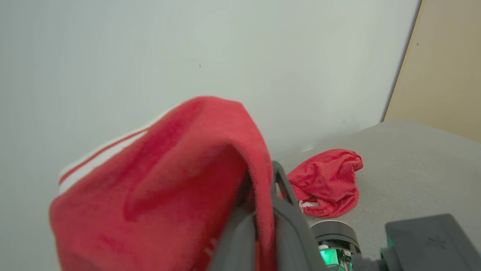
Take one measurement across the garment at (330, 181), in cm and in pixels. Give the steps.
True span ≈ 16.1 cm
Edge pixels: (318, 154), (344, 213)
Apparent span = √((344 - 318)² + (213 - 154)²) = 64 px
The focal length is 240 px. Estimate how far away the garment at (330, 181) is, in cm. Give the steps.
Depth = focal length · true span / apparent span = 240 · 16.1 / 64 = 60.4 cm
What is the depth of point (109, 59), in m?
0.538
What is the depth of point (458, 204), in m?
0.582
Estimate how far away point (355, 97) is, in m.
1.341
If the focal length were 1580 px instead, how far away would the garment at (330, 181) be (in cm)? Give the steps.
Depth = focal length · true span / apparent span = 1580 · 16.1 / 64 = 397.5 cm
